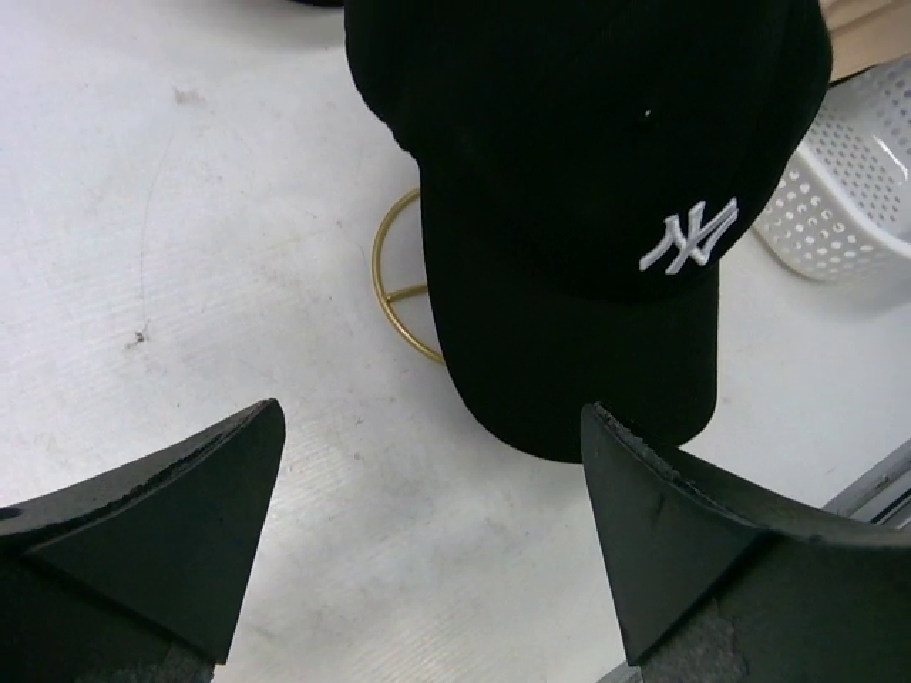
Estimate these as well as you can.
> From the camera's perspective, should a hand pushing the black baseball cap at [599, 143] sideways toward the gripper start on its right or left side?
right
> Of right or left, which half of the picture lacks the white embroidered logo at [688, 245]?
left
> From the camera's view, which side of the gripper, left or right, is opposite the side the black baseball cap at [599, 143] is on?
left
